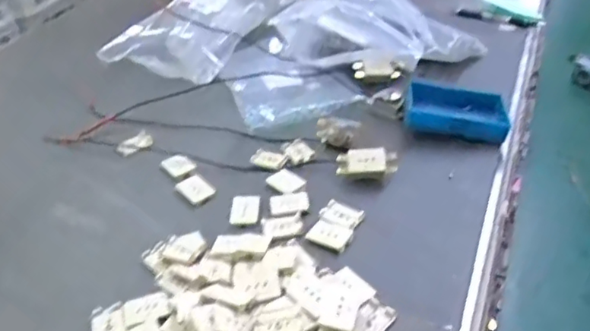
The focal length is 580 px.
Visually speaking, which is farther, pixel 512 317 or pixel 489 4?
pixel 489 4

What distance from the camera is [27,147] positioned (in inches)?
27.62

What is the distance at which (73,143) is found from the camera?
2.232 ft

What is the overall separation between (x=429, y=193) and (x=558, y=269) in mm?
137

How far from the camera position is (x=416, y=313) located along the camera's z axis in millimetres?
465

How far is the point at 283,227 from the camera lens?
545 millimetres

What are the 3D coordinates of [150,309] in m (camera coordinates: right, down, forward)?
(-0.120, 0.119, 0.475)

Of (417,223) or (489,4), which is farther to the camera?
(489,4)

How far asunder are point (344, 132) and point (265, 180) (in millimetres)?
104

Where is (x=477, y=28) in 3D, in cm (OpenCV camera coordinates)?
(28.0, -21.0, 88.2)

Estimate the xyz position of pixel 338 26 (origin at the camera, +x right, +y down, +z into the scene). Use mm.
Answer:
(51, -164, 677)

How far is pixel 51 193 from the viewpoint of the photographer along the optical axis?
2.024ft

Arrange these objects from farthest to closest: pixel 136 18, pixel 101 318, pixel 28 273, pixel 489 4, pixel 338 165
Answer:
pixel 136 18, pixel 489 4, pixel 338 165, pixel 28 273, pixel 101 318

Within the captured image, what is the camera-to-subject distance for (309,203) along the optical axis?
0.56 metres

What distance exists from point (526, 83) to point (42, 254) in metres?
0.64

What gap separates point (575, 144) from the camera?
2.201 ft

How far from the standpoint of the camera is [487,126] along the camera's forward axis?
625mm

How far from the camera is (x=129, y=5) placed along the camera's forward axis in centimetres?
107.5

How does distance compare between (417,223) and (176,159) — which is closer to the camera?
(417,223)

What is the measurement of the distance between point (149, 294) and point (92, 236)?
11.4cm

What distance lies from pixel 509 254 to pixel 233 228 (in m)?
0.27

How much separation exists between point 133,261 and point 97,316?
65 mm

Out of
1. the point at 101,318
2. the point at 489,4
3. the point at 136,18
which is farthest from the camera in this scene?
the point at 136,18
